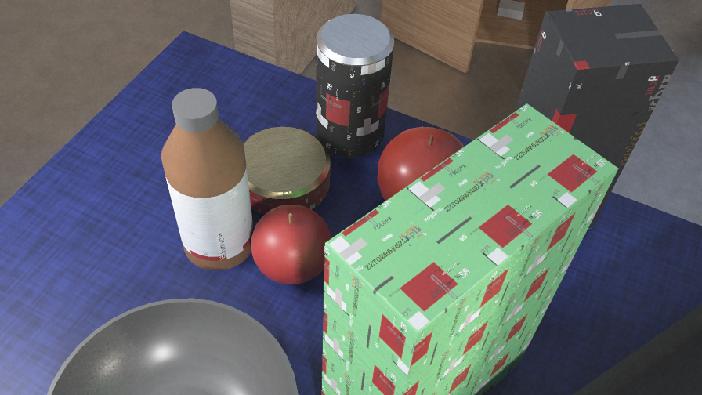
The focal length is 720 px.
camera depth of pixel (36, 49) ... 193.8 cm
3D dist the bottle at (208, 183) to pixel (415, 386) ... 22.3 cm
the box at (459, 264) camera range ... 33.3 cm
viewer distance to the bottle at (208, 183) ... 51.1 cm
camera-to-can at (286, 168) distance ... 62.5 cm
